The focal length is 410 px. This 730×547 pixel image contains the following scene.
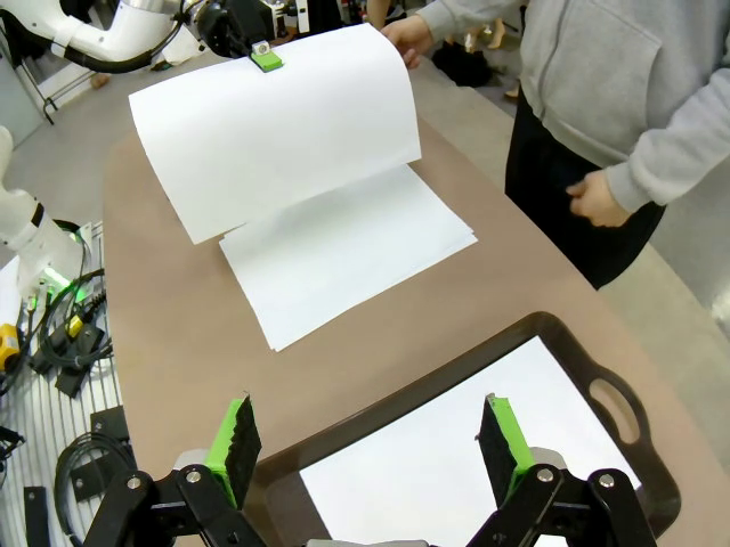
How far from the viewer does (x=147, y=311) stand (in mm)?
526

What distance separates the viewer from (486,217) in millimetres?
539

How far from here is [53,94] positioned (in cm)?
298.6

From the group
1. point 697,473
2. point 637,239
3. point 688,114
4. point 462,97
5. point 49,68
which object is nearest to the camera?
point 697,473

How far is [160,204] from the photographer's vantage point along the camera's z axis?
643mm

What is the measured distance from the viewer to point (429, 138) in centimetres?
63.9

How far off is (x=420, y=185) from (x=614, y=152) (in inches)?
12.04

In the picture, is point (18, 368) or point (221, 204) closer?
point (221, 204)

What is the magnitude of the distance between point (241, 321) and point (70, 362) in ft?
1.403

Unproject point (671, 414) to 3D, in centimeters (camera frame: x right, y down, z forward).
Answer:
(35.3, 14.8, 36.3)

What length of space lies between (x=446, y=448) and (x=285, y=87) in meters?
0.408

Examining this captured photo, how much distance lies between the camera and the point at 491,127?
1.944 metres

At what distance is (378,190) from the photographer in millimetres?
586

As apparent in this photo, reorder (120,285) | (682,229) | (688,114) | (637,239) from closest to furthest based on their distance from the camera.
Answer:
(688,114)
(120,285)
(637,239)
(682,229)

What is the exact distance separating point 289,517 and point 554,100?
665mm

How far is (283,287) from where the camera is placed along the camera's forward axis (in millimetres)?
518

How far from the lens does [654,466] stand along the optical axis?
321mm

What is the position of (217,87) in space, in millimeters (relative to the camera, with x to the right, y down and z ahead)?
(-154, -207, 371)

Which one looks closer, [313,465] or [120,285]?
[313,465]

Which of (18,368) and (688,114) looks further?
(18,368)

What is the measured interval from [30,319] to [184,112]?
67.0 centimetres

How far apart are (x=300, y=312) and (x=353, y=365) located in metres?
0.096

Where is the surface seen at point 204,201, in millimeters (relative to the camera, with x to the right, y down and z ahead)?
(-171, -91, 407)
